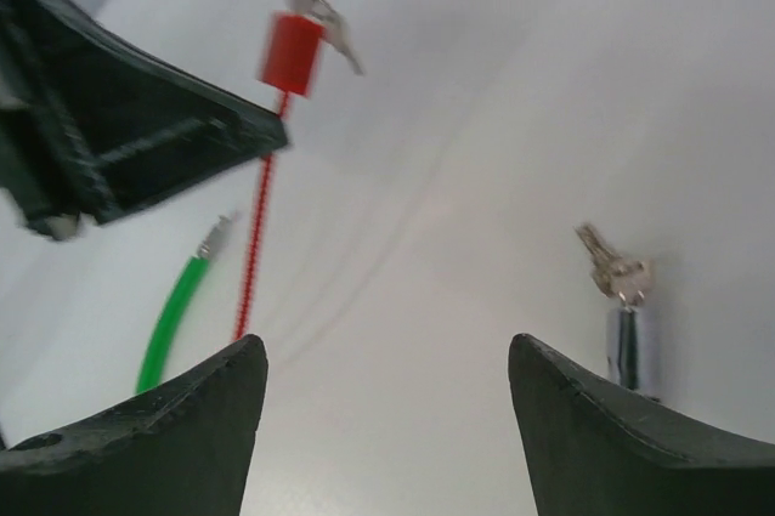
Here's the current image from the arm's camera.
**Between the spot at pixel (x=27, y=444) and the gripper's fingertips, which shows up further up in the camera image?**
the gripper's fingertips

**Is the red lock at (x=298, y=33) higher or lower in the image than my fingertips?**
higher

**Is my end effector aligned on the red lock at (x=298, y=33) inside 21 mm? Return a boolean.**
false

